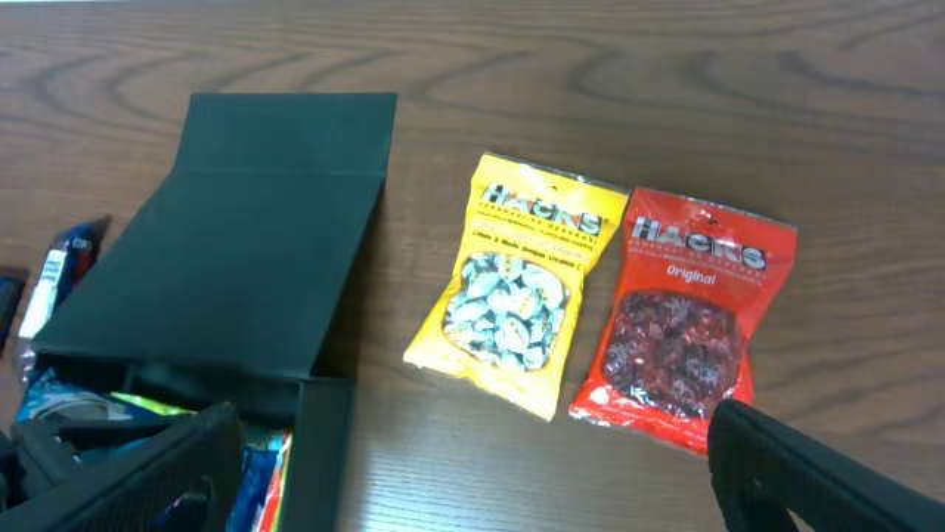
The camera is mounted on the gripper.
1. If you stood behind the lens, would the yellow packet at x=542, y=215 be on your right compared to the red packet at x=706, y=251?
No
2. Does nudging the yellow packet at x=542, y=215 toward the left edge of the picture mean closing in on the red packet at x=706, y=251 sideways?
No
